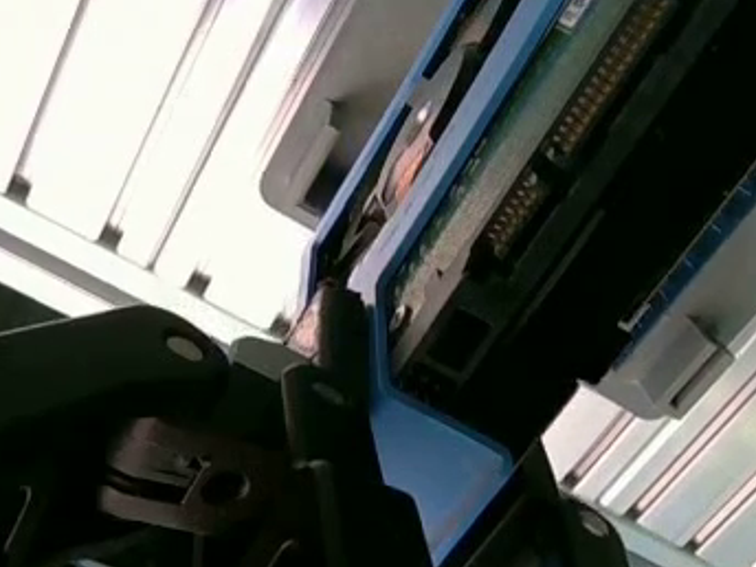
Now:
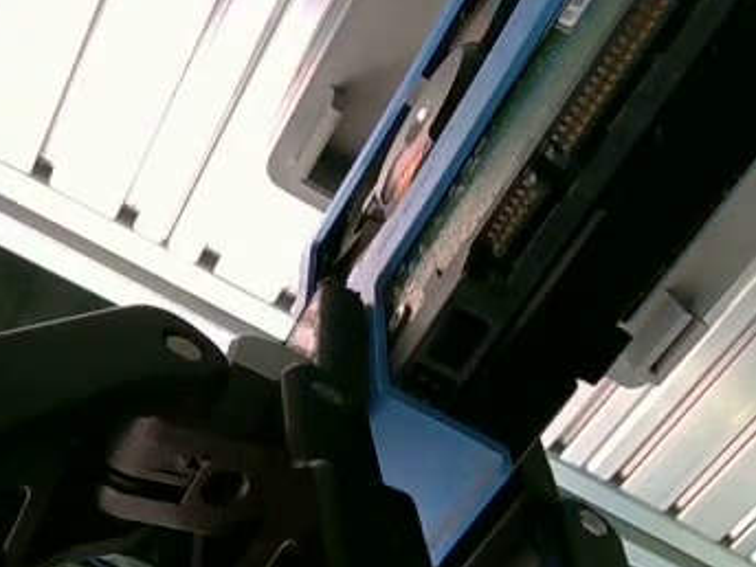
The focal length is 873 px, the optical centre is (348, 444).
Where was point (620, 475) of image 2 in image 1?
[636, 509]
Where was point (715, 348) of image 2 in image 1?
[739, 377]
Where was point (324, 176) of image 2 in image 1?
[321, 198]
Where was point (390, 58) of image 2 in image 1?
[389, 70]
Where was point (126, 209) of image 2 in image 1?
[109, 230]
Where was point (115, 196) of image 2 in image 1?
[97, 216]
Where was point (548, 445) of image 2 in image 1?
[560, 477]
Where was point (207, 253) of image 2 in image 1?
[197, 277]
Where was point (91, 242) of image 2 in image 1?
[71, 266]
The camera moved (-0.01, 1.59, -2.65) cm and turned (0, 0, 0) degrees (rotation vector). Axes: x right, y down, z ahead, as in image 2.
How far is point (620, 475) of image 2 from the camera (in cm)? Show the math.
Same point in image 1: (636, 509)
Lens distortion: small
Corrected for the turn = (636, 509) rotated by (0, 0, 0) degrees = (636, 509)
Disparity in y = 509 - 475 = 34 px
Pixels from centre = 509 - 444 = 65 px
Depth = (focal length × move down - pixels from centre × move ahead) / disparity = (873 × 1.59 - 65 × (-2.65)) / 34 = (1388.07 - (-172.25)) / 34 = 1560.32 / 34 = 45.9 cm
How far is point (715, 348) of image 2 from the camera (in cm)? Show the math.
Same point in image 1: (739, 377)
Lens distortion: small
Corrected for the turn = (739, 377) rotated by (0, 0, 0) degrees = (739, 377)
Disparity in y = 377 - 348 = 29 px
Pixels from centre = 377 - 444 = -67 px
Depth = (focal length × move down - pixels from centre × move ahead) / disparity = (873 × 1.59 - (-67) × (-2.65)) / 29 = (1388.07 - 177.55) / 29 = 1210.52 / 29 = 41.7 cm
